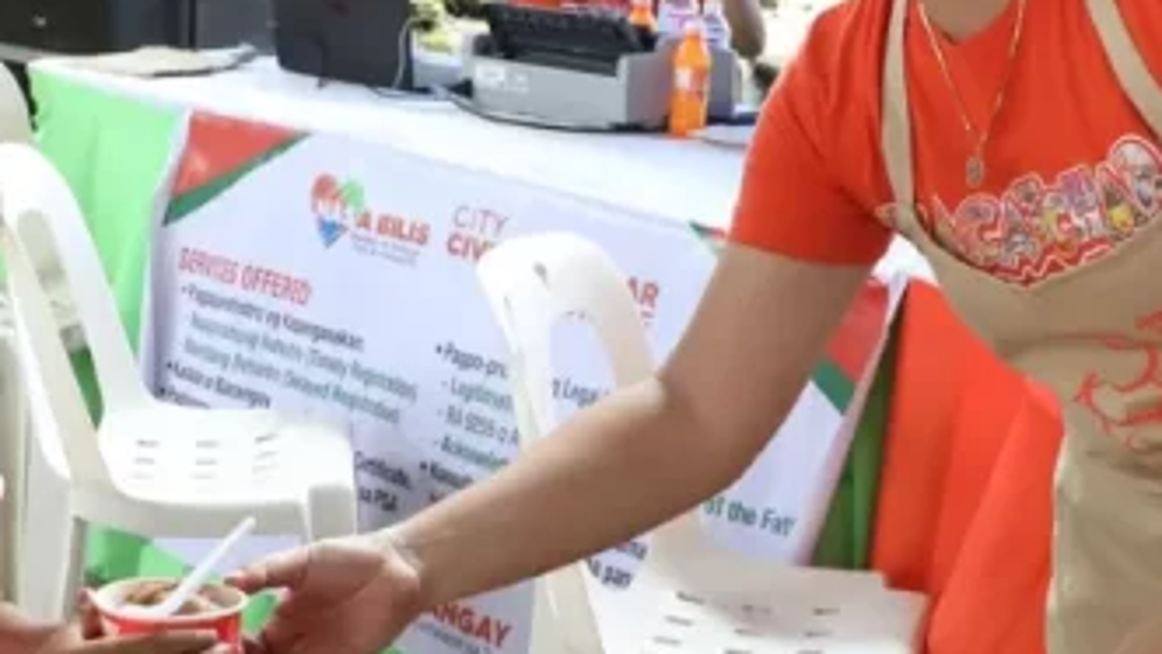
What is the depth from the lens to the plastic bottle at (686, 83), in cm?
367.6
